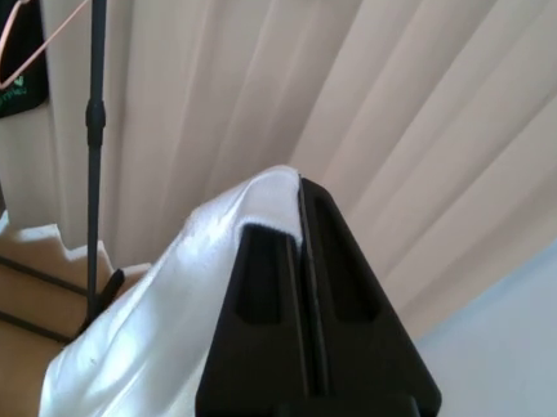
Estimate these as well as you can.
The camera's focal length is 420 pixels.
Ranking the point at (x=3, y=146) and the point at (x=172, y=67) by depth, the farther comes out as the point at (x=3, y=146).
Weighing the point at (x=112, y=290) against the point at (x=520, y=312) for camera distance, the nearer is the point at (x=520, y=312).
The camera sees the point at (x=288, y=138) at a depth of 36.6 inches.
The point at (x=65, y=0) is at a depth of 31.1 inches.
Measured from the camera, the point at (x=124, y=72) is 35.4 inches away.
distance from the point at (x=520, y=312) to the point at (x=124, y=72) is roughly 39.8 inches
